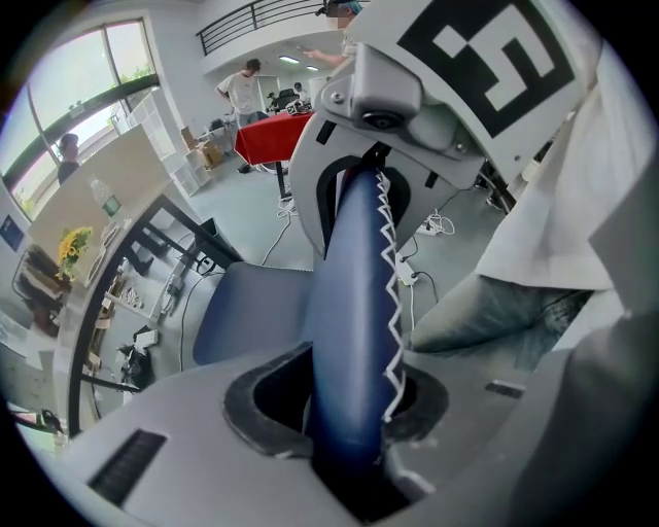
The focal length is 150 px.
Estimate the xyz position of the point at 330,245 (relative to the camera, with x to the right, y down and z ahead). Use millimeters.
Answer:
(-1, -15, 120)

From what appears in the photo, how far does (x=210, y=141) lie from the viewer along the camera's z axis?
7.835ft

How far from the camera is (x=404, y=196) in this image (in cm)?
9.4

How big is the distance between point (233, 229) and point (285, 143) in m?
0.935

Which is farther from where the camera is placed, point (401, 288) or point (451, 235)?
point (451, 235)

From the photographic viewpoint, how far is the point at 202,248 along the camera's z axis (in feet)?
2.788

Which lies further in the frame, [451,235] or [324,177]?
[451,235]

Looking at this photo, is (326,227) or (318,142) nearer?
(318,142)

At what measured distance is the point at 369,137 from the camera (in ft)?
0.226

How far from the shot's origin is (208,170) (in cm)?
254.3

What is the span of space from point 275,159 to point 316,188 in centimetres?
125.9

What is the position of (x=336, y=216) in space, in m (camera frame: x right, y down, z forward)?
(0.004, -0.038, 0.119)

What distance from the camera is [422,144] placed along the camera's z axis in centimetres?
6.3

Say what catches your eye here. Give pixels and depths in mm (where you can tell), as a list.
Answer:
- seat [248,308]
- backrest [355,340]: 54 mm

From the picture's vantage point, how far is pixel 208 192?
1.938m

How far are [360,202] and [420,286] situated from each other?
995 millimetres

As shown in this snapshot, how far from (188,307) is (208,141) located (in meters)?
3.729

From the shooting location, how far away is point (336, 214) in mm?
121
